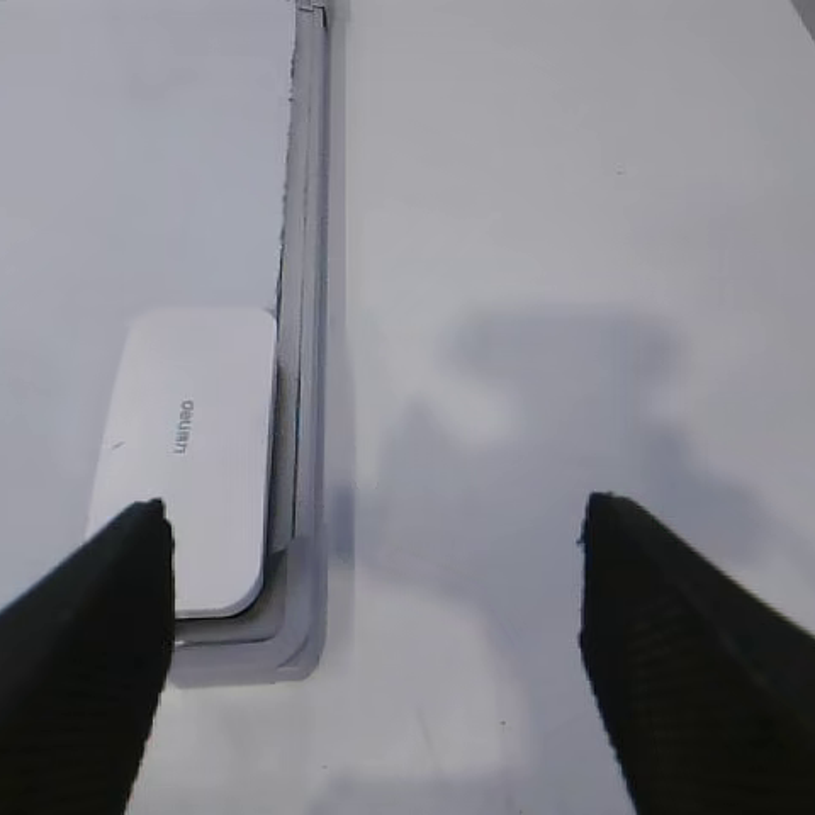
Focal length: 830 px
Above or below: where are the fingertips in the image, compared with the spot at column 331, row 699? The fingertips appear above the spot at column 331, row 699 in the image.
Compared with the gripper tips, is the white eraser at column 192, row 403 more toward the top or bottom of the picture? The white eraser at column 192, row 403 is nearer the top of the picture than the gripper tips.
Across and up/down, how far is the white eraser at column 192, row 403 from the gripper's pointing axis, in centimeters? The in-plane displacement from the gripper axis to the white eraser at column 192, row 403 amounts to 6.5cm left and 6.6cm down.
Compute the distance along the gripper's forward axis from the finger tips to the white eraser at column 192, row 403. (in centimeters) Along where the gripper points, the separation between its tips and the white eraser at column 192, row 403 is 18.3cm.
